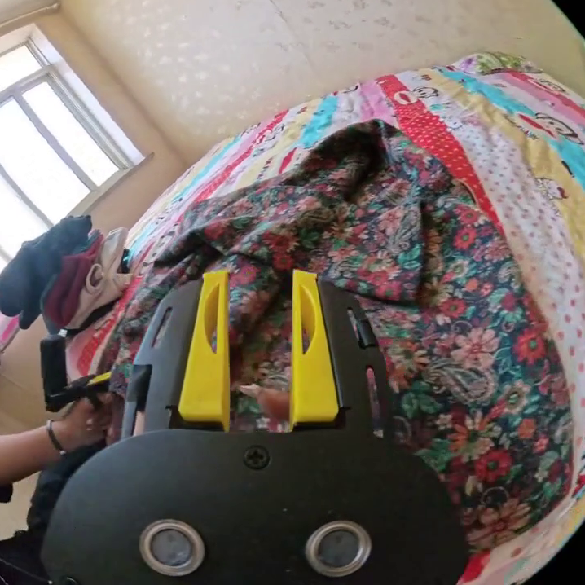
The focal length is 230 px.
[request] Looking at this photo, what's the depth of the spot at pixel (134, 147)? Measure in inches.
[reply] The spot at pixel (134, 147) sits about 51.9 inches away.
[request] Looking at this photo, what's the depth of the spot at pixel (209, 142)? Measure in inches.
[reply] The spot at pixel (209, 142) sits about 60.2 inches away.
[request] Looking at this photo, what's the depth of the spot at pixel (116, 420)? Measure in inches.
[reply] The spot at pixel (116, 420) sits about 9.5 inches away.
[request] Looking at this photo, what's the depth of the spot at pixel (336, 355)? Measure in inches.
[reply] The spot at pixel (336, 355) sits about 3.1 inches away.
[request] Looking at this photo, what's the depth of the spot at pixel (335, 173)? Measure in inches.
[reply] The spot at pixel (335, 173) sits about 14.6 inches away.
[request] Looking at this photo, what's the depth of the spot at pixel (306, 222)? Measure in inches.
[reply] The spot at pixel (306, 222) sits about 11.7 inches away.
